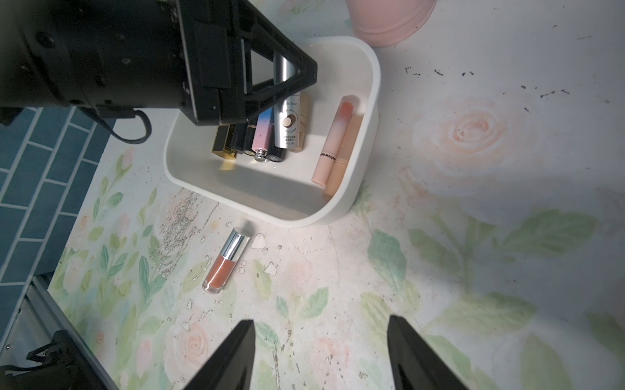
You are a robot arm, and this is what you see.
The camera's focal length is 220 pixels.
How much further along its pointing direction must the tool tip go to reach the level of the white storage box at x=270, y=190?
19.0 cm.
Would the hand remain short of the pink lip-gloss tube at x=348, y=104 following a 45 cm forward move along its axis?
Nope.
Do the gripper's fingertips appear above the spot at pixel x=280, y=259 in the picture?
Nope.
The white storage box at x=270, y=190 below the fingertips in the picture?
Nope.
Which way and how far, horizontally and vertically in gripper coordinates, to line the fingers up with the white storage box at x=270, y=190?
Left: 5.9 cm, then down: 2.3 cm.
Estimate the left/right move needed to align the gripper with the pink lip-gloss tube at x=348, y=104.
Right: 3.4 cm.
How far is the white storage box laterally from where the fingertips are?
Left: 5.9 cm.
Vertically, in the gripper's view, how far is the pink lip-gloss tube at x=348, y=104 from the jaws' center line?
Up: 6.9 cm.
